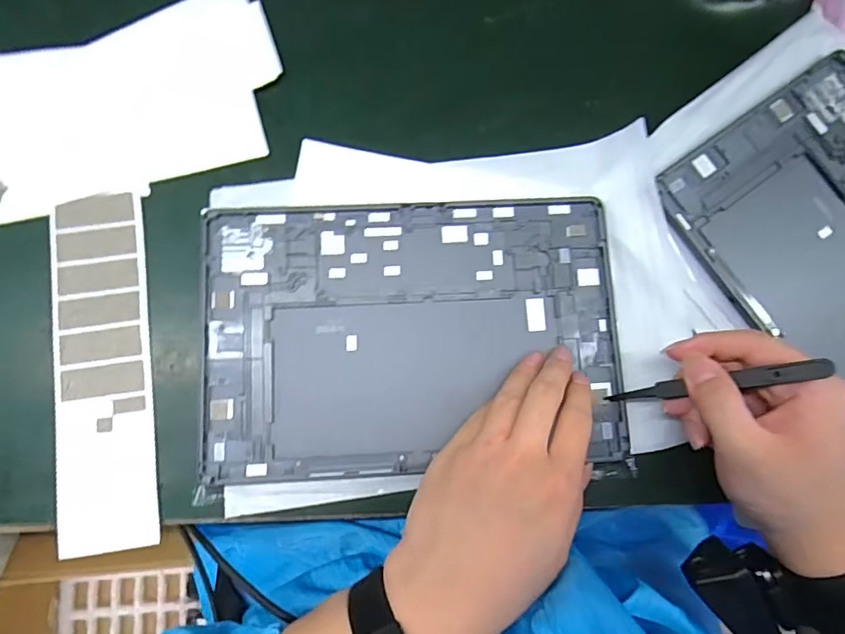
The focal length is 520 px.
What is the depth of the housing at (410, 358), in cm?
32.7
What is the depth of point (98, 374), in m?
0.32
